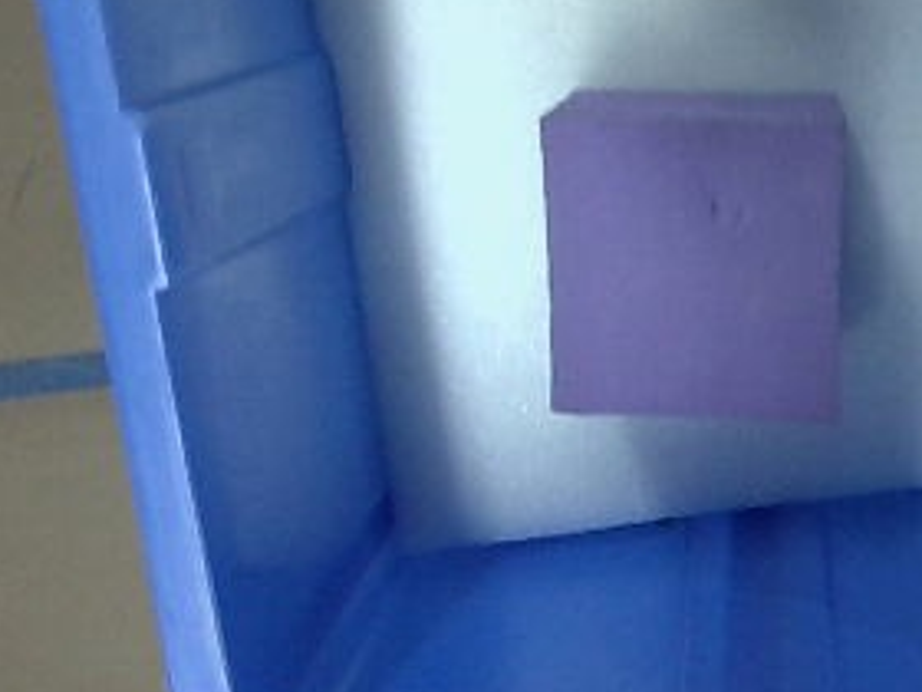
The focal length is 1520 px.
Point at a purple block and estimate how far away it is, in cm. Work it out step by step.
Position in the image: (693, 199)
Edge pixels: (551, 252), (838, 259)
Size in the image = √((838 − 551)² + (259 − 252)²) = 287 px
Physical size ≈ 5.6 cm
Distance from the camera = focal length × physical size / size in the image = 1520 × 5.6 / 287 = 29.7 cm
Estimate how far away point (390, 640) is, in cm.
33.3
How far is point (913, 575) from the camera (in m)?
0.330
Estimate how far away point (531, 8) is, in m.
0.349
